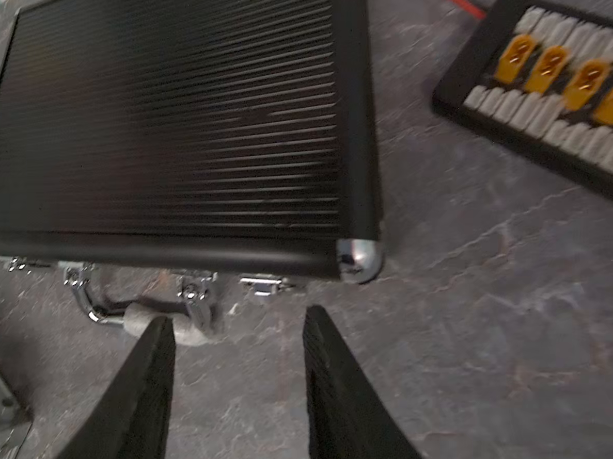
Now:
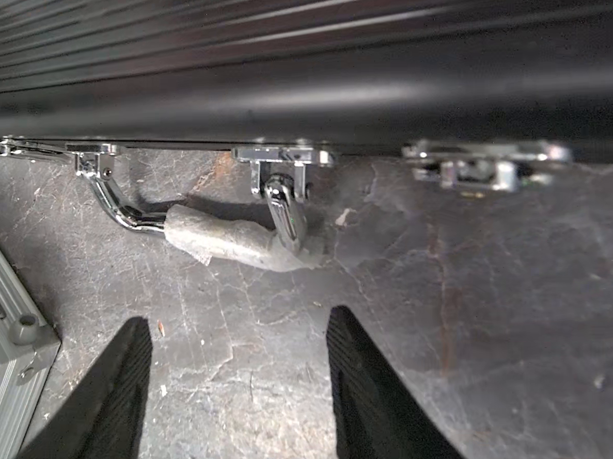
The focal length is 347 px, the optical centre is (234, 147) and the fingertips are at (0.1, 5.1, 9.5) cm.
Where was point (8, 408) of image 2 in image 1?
out of view
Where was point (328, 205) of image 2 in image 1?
[225, 301]
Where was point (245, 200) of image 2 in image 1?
[176, 300]
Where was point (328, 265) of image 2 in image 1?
[225, 340]
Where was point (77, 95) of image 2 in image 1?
[78, 239]
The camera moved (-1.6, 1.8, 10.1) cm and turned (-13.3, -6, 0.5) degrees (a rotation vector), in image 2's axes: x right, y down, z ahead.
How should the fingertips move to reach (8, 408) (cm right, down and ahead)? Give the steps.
In image 1: out of view, so can't triangulate
Estimated depth: about 19.0 cm
Right of the camera: about -12.4 cm
Down from the camera: about 13.4 cm
Offset = (right, down, depth) - fingertips = (-12.4, 13.4, 19.0) - (0.1, 5.1, 9.5) = (-12.5, 8.3, 9.5) cm
Between the fingers? no
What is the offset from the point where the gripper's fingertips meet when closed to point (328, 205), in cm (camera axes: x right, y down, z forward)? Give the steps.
In image 1: (225, 301)
Lens distortion: small
Without the rotation = (225, 301) rotated by (13.3, 6, -0.5) degrees = (262, 212)
Parallax in x = 262 - 328 = -66 px
Pixels from centre = 262 - 234 = 28 px
Depth = (focal length * move right - pixels from centre * move ahead) / parallax = (347 * (-1.6) - 28 * 10.1) / (-66) = (-555.2 - 282.8) / (-66) = -838 / (-66) = 12.7 cm
Right of the camera = (x - centre x) * depth / focal length = (328 - 234) * 12.7 / 347 = 3.4 cm
Down from the camera = (y - centre y) * depth / focal length = (205 - 147) * 12.7 / 347 = 2.1 cm
Offset = (right, down, depth) - fingertips = (3.4, 2.1, 12.7) - (0.1, 5.1, 9.5) = (3.3, -3.0, 3.2) cm
Between the fingers? no
